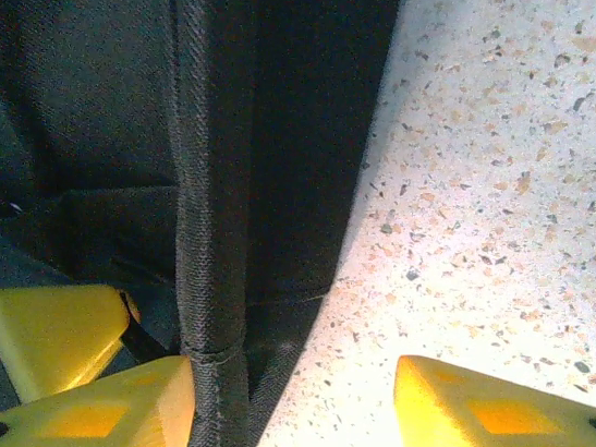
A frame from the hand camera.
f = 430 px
Operator: Of the point at <363, 204> and the point at <578, 328>, which is a longer way from the camera?
Robot: The point at <363, 204>.
Operator: What distance separates the point at <125, 433> from the camera?
Robot: 61 millimeters.
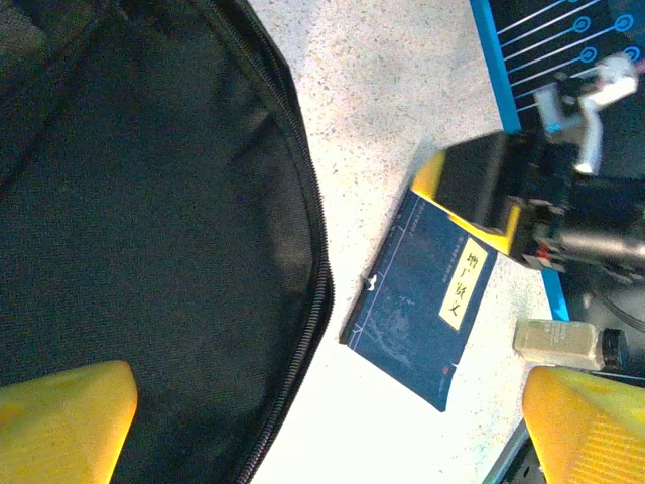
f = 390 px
Operator: Of the point at <389, 118> and the point at <131, 202>, which is a longer way from the camera?
Robot: The point at <389, 118>.
Operator: What distance separates the point at <596, 315> from the camera?
Robot: 592 millimeters.
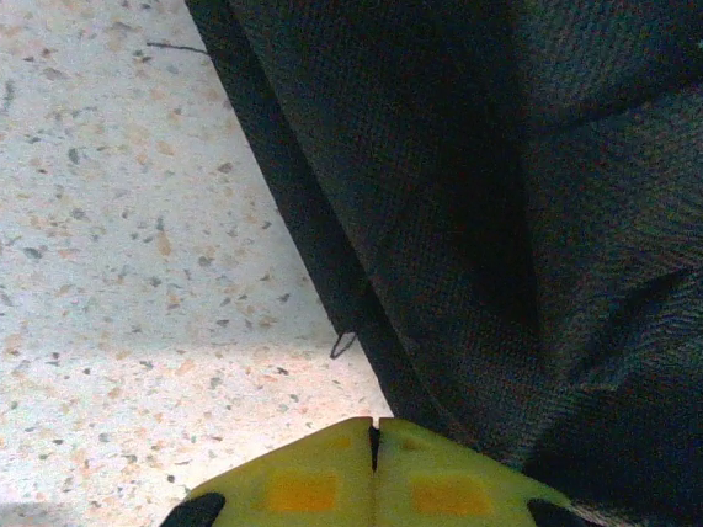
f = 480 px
Operator: What distance separates the point at <243, 217> from the camera?
Robot: 120 millimeters.
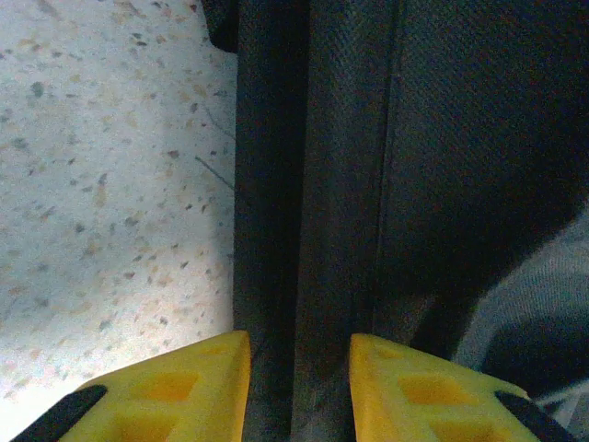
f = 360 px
Operator: What distance separates the point at <530, 350> from the camera?
Robot: 125 millimeters.
